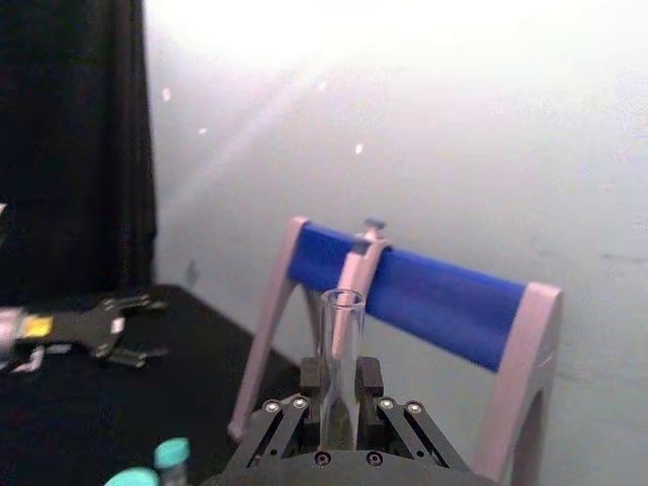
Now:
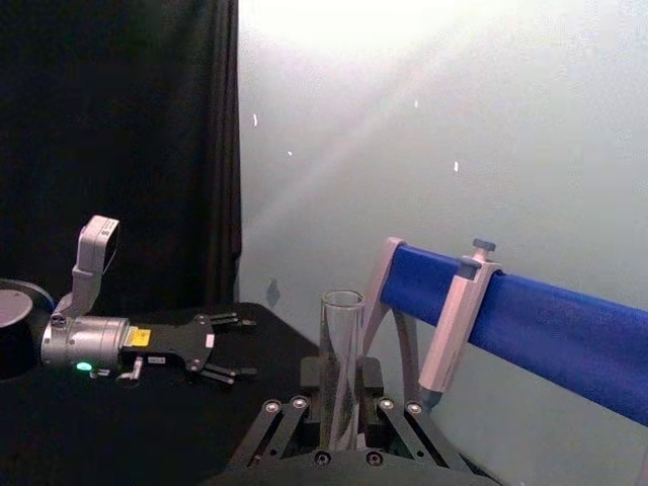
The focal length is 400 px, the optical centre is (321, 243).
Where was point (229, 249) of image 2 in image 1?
[143, 231]
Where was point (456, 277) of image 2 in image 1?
[352, 254]
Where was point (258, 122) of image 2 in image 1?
[171, 95]
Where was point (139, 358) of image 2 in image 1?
[38, 349]
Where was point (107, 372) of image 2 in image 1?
[3, 365]
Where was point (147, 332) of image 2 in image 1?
[46, 321]
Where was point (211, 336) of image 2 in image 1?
[118, 321]
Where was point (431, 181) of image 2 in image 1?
[338, 162]
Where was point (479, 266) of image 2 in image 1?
[371, 243]
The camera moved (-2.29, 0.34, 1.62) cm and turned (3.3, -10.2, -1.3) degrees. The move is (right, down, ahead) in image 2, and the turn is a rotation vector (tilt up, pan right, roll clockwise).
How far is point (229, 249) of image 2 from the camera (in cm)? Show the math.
In image 1: (143, 231)
Lens distortion: small
Corrected for the turn = (143, 231) rotated by (-3.3, 10.2, 1.3) degrees = (223, 251)
Shift in x = 223 - 229 = -6 px, too small to triangulate
Estimated depth: about 109.3 cm
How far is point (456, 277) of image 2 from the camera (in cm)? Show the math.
In image 1: (352, 254)
Lens distortion: small
Corrected for the turn = (352, 254) rotated by (-3.3, 10.2, 1.3) degrees = (425, 279)
Shift in x = 425 - 456 = -31 px
Pixels from centre = 425 - 321 = 104 px
Depth = (focal length * move right - pixels from centre * move ahead) / shift = (400 * (-2.29) - 104 * 1.62) / (-31) = (-916 - 168.48) / (-31) = -1084.48 / (-31) = 35.0 cm
